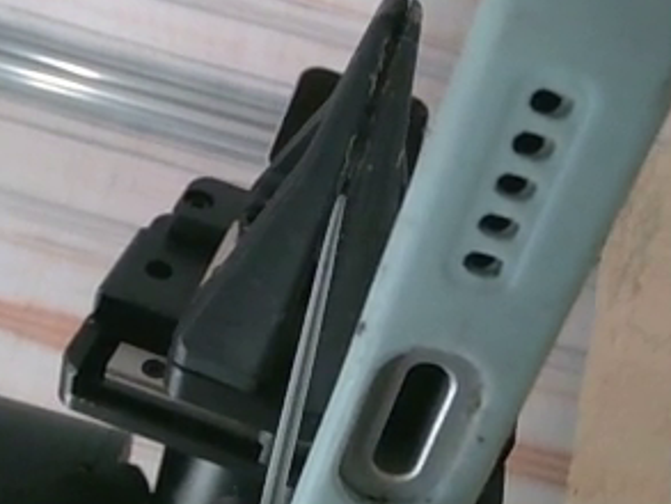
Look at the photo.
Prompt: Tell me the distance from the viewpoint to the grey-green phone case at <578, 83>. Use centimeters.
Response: 4.8 cm.

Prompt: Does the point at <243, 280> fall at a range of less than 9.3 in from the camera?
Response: Yes.

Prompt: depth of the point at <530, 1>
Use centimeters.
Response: 4.6 cm.

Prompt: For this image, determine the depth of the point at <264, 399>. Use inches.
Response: 7.4 in.

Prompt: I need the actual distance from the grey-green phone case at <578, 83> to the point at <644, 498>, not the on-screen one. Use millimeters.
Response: 671 mm.

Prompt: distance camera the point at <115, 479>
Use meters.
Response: 0.247 m.

